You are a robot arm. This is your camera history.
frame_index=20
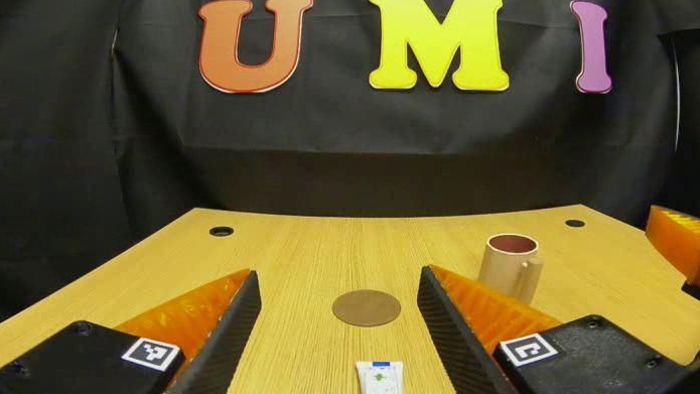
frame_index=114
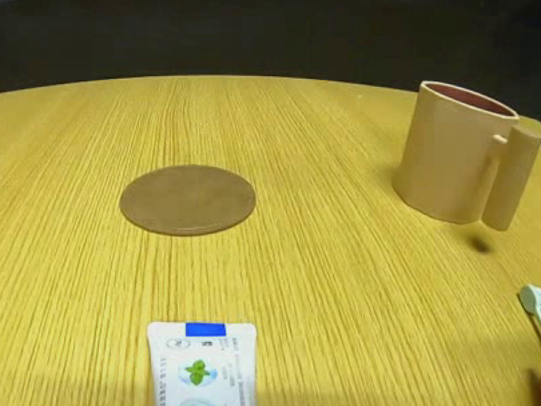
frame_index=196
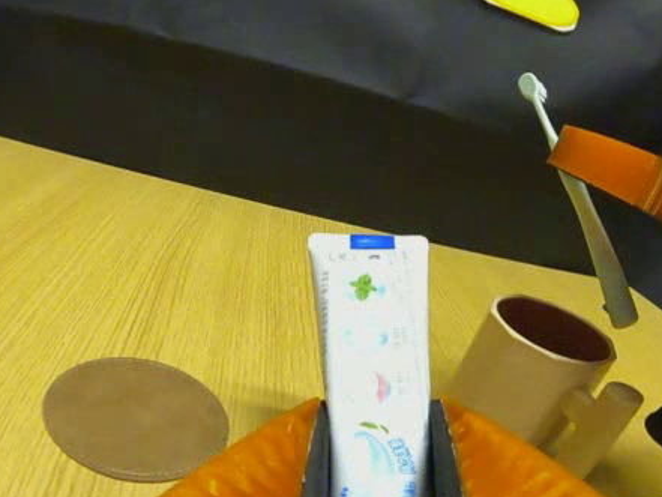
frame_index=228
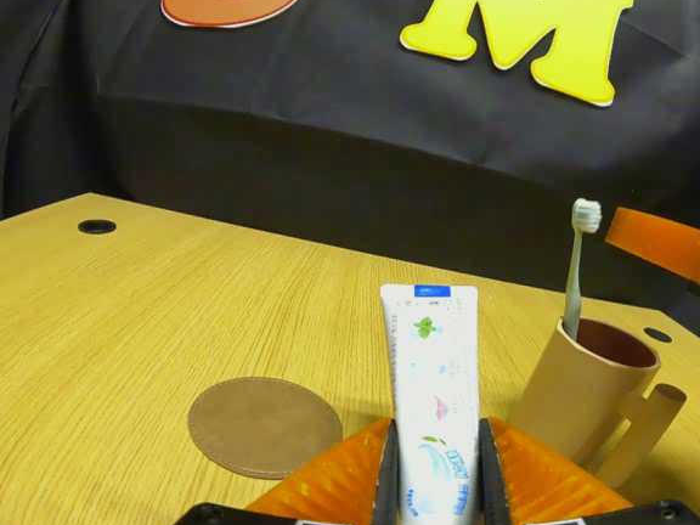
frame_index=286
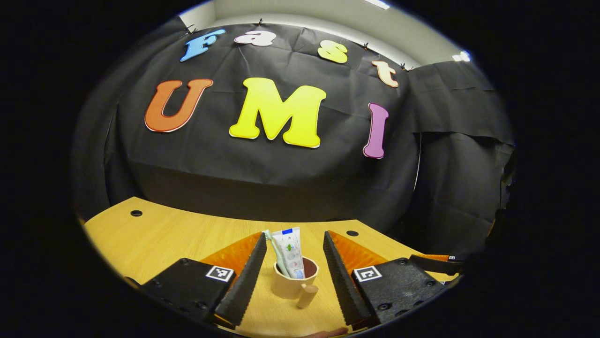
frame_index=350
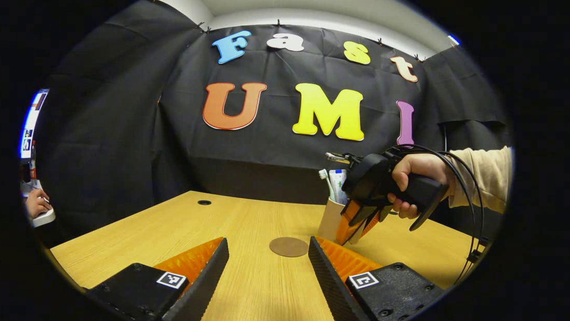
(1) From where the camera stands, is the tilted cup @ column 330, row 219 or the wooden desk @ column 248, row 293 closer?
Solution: wooden desk
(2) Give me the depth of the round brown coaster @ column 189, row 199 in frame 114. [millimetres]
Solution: 292
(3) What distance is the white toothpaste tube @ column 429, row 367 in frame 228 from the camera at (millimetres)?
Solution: 132
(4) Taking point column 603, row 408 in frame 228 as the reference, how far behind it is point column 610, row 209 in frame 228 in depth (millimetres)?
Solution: 352
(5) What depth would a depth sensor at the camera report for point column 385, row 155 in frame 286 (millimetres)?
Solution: 658
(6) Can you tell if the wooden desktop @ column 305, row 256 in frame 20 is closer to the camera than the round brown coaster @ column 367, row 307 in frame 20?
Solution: no
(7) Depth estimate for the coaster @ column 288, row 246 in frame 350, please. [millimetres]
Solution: 322
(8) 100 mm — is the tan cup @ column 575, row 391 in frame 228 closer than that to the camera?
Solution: no
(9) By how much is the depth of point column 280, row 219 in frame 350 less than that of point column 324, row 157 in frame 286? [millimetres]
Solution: 92
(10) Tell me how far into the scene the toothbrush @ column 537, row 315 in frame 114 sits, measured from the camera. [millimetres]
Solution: 222
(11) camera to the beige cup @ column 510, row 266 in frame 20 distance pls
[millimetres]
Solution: 367
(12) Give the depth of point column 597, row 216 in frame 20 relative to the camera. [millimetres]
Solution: 658
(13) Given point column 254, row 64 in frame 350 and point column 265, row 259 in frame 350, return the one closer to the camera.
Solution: point column 265, row 259 in frame 350
